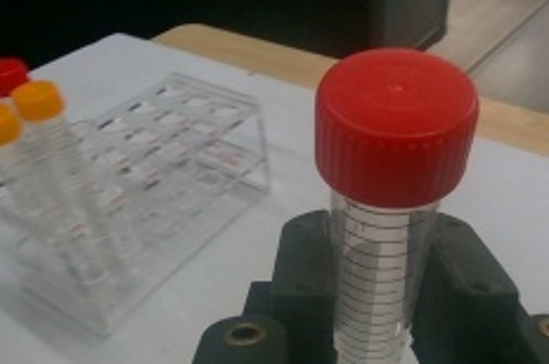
Question: I'd like to know the width of the red cap seen at [396, 100]. Report lengths in centimeters.
Answer: 2.0 centimeters

Question: Estimate the distance from the camera to the red cap seen at [396, 100]. Report lengths in centimeters.
Answer: 6.2 centimeters

